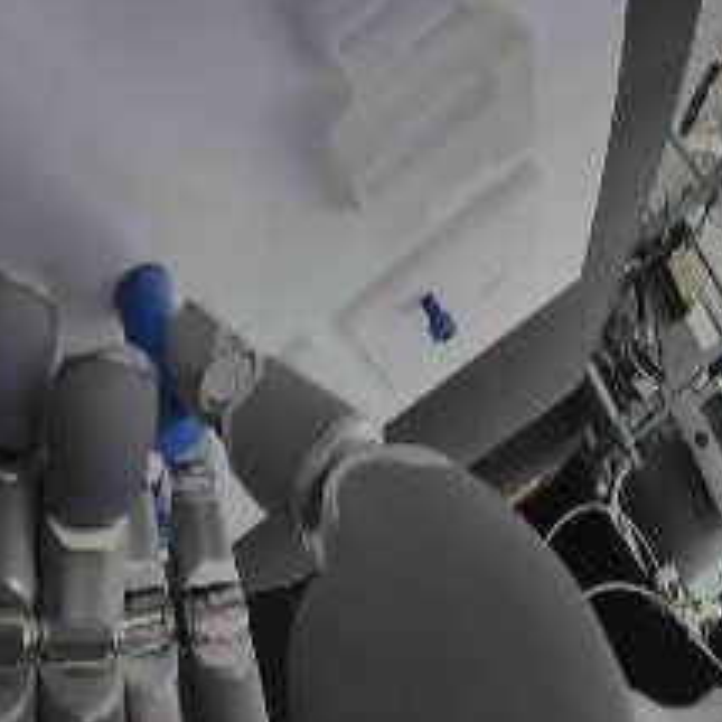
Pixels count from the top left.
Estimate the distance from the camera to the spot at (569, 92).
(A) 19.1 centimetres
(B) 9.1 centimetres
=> A
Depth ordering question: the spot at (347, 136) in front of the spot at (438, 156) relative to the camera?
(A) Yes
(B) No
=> A
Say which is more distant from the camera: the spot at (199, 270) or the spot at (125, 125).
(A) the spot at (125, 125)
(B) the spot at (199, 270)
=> B
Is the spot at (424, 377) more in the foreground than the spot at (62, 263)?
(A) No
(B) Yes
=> A
